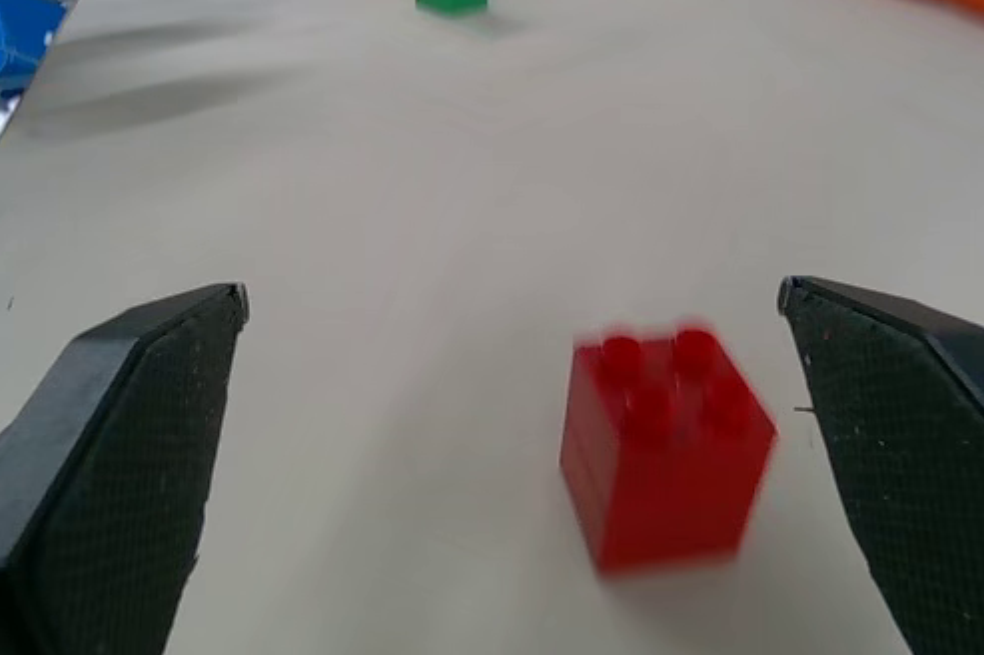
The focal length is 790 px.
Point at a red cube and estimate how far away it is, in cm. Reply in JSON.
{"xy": [667, 432], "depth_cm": 14.2}
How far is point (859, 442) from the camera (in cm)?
8.4
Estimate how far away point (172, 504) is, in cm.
7.7
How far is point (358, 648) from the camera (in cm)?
14.2
